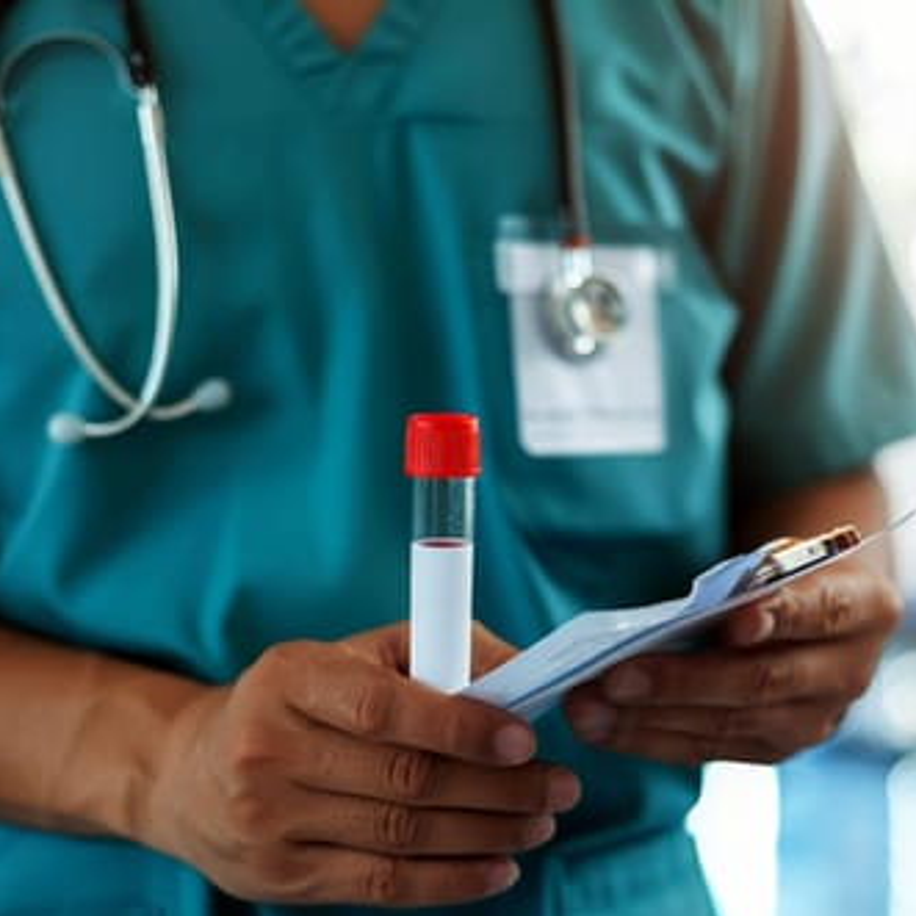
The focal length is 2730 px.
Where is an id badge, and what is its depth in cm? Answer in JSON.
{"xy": [596, 380], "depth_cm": 113.2}
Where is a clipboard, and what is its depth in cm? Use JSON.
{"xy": [654, 624], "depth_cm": 90.0}
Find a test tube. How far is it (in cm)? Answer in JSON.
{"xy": [441, 543], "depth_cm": 94.8}
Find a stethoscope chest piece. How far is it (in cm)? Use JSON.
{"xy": [582, 308], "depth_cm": 112.1}
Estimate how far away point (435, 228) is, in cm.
110.6
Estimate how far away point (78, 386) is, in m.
1.070
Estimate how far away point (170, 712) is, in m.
1.024
